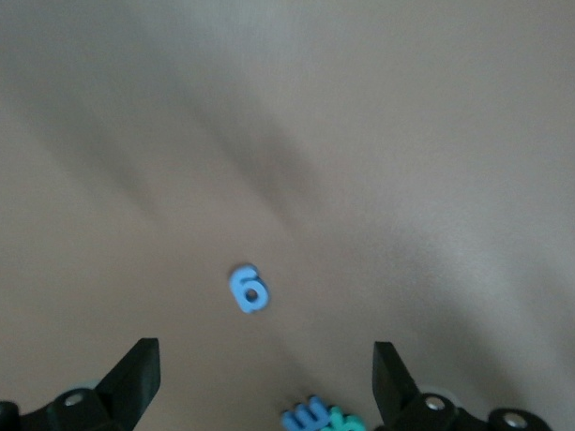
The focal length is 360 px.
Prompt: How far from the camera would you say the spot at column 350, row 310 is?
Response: ~10.9 inches

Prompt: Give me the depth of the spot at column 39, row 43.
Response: ~9.7 inches

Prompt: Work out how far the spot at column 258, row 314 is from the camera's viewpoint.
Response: ~11.1 inches

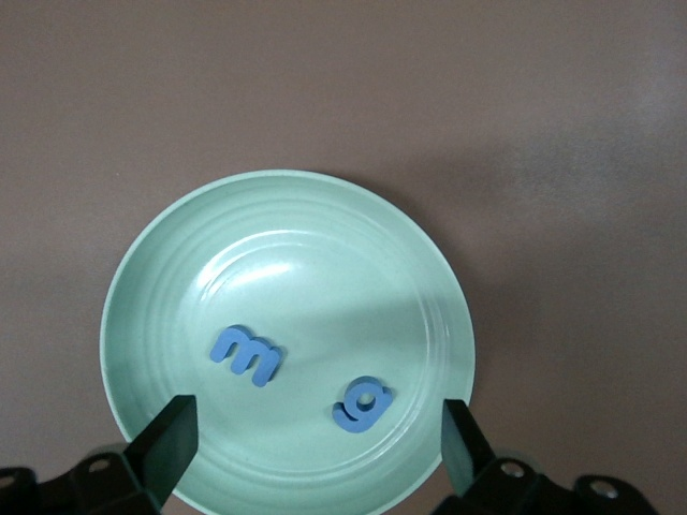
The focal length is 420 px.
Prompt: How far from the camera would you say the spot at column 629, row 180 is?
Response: ~8.9 inches

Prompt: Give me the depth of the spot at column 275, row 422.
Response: ~9.7 inches

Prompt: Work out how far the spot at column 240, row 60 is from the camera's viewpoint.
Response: ~9.0 inches

